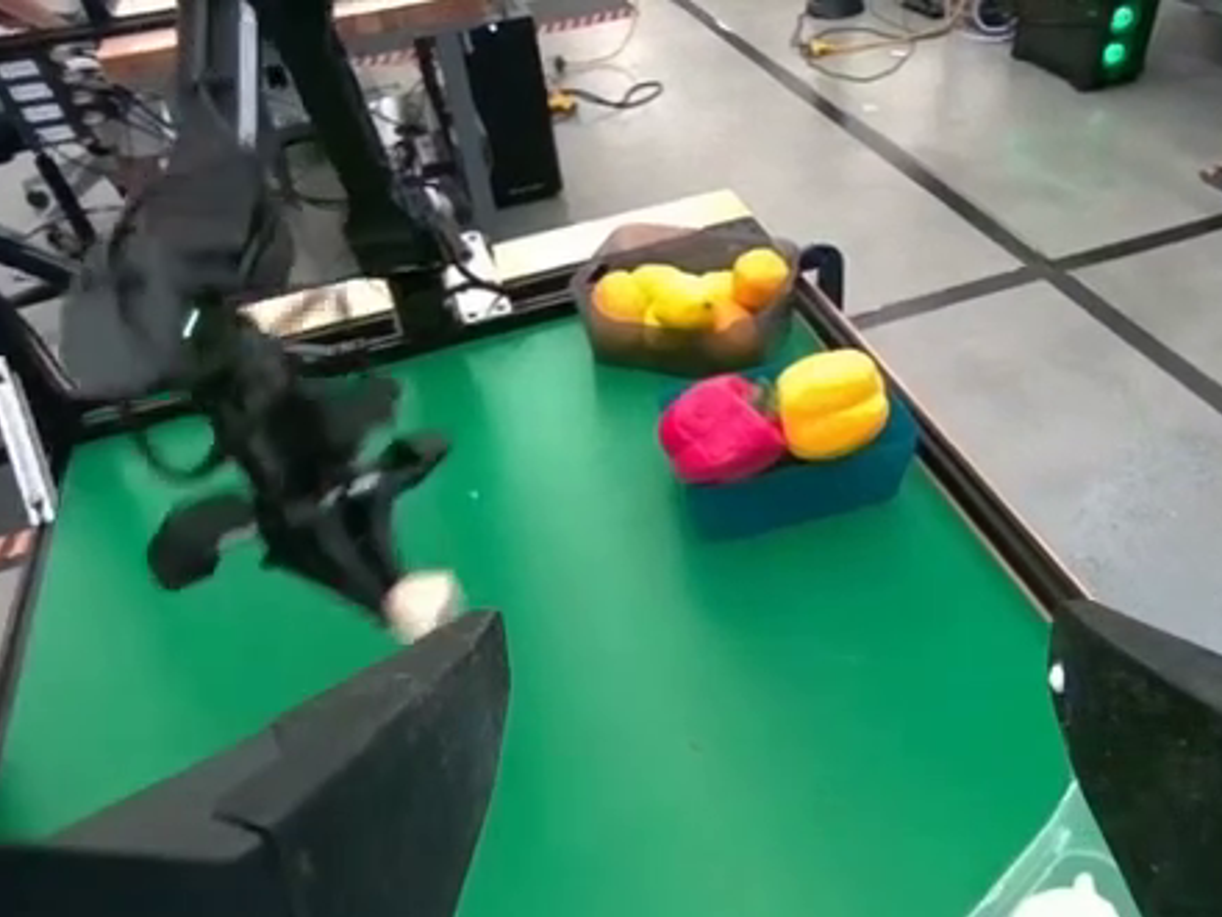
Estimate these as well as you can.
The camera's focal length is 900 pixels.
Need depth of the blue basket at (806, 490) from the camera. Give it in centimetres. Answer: 69.2 cm
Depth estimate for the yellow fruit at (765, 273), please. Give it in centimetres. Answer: 80.4 cm
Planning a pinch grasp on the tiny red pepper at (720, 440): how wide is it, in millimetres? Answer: 75 mm
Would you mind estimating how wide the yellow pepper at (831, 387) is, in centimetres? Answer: 7.7 cm
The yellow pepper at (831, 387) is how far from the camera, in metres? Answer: 0.647 m
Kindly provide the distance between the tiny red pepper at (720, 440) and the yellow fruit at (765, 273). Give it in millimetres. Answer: 232 mm
